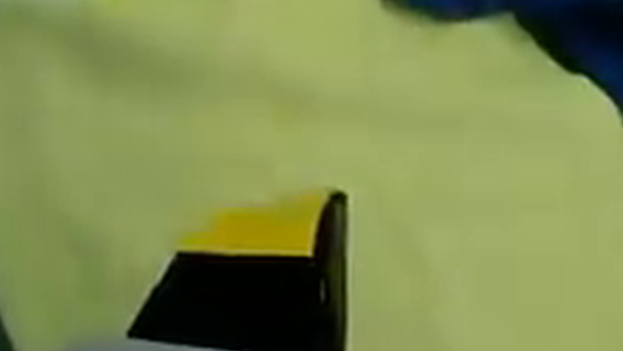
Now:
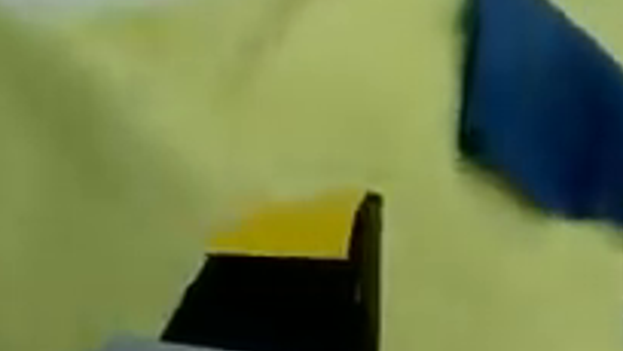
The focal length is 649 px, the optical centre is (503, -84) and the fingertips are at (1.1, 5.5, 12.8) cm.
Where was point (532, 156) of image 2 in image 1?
out of view
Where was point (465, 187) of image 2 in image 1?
[389, 15]
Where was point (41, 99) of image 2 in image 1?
[71, 47]
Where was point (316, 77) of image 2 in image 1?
out of view
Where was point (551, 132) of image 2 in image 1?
out of view
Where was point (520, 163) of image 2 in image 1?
out of view
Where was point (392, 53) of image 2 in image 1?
out of view
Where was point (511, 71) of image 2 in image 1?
out of view
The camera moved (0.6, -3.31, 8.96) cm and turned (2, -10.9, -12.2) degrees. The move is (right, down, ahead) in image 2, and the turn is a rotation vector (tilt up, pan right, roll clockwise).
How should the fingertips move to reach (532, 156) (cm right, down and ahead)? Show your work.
Same point in image 1: out of view, so can't triangulate
Estimated depth ~ 18.4 cm
Right of the camera ~ 0.9 cm
Down from the camera ~ 7.2 cm
Offset = (right, down, depth) - fingertips = (0.9, 7.2, 18.4) - (1.1, 5.5, 12.8) = (-0.2, 1.7, 5.6) cm
Is that point where the fingertips would close? no
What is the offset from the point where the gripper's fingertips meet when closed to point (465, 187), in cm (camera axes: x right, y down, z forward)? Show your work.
Same point in image 1: (389, 15)
Lens distortion: too large to triangulate
Estimated depth ~ 17.8 cm
Right of the camera ~ -1.1 cm
Down from the camera ~ 7.9 cm
Offset = (right, down, depth) - fingertips = (-1.1, 7.9, 17.8) - (1.1, 5.5, 12.8) = (-2.2, 2.4, 5.0) cm
Is that point where the fingertips would close? no
